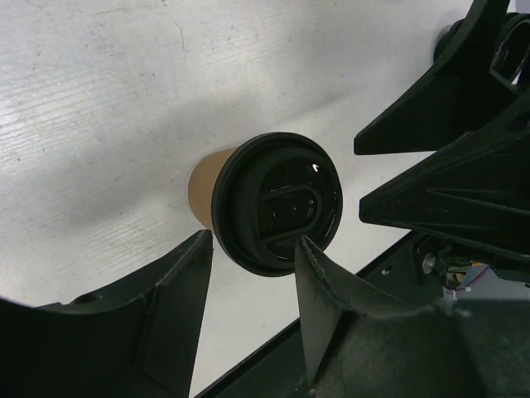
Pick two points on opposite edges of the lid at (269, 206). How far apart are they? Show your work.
True span: about 8.4 cm
Opposite edges: (220, 243), (331, 161)
Apparent span = sqrt((331 - 220)^2 + (243 - 161)^2) = 138 px
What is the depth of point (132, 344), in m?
0.064
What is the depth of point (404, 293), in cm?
45.6
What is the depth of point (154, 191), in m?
0.253
